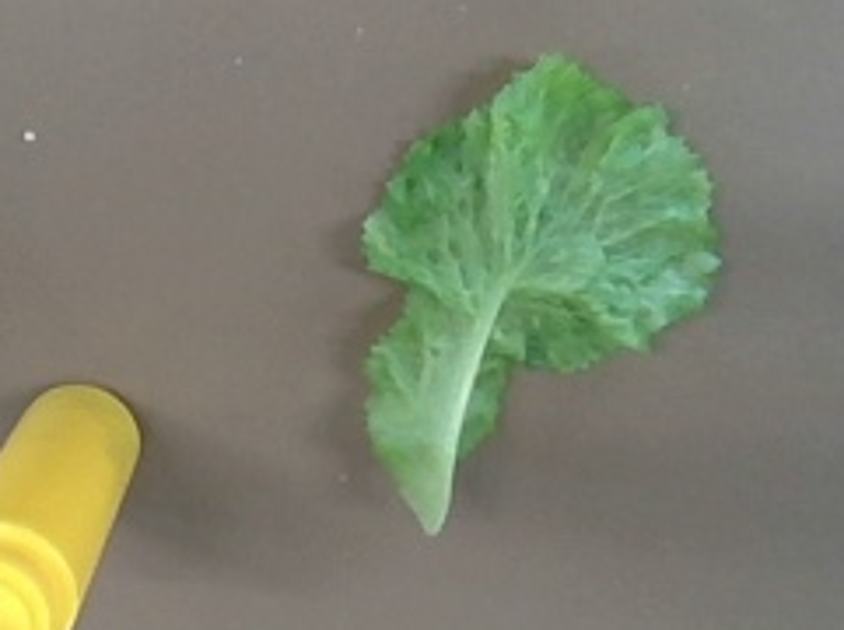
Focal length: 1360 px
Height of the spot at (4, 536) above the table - 0.13m
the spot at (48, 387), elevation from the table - 0.00m
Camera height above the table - 0.49m
